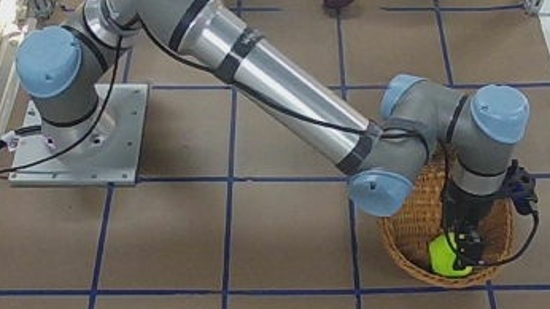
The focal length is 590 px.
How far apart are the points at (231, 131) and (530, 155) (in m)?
0.620
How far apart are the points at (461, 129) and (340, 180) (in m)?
0.409
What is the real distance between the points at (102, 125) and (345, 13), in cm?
64.1
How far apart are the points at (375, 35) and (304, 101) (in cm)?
71.3
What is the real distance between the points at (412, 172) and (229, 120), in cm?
58.3
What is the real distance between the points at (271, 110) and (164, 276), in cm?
45.7
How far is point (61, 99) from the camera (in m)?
1.058
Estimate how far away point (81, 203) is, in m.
1.158
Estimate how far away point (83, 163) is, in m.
1.187
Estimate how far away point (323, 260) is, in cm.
109.4
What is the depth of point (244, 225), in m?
1.131
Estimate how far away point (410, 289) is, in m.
1.064
